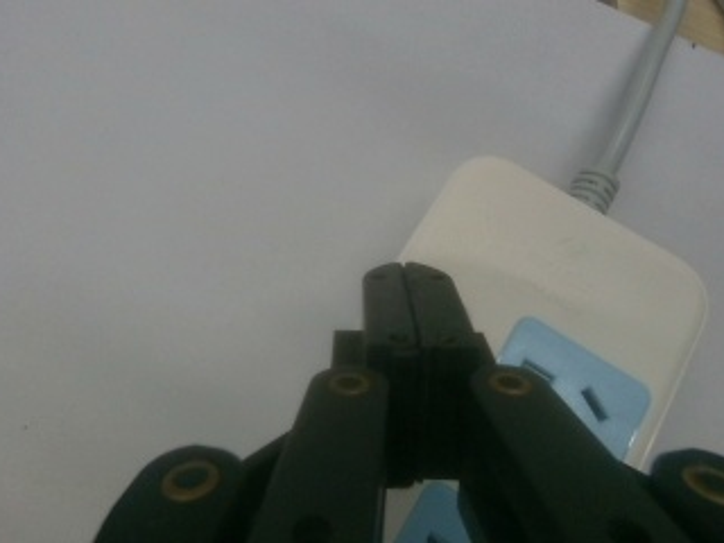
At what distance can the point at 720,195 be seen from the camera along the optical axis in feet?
0.511

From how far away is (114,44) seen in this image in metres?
0.159

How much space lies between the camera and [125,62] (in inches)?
6.21

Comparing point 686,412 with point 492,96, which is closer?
point 686,412

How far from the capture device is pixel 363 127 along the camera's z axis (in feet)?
0.512

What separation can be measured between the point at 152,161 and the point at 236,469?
0.390 ft

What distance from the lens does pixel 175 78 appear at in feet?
0.516

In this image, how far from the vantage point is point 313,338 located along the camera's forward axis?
14.0cm

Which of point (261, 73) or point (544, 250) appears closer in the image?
point (544, 250)

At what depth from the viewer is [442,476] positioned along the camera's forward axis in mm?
83

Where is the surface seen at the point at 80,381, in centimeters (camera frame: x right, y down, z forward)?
(-7.8, 3.0, 13.4)

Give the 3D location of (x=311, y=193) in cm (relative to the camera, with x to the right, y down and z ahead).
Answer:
(-1.6, -2.4, 15.0)

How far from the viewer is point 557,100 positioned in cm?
16.1

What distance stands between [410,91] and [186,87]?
0.237 feet

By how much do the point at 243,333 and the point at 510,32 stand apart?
0.133 m

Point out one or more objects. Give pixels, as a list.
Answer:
- grey cable (632,102)

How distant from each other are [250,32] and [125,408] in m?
0.123

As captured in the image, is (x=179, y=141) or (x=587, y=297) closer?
(x=587, y=297)
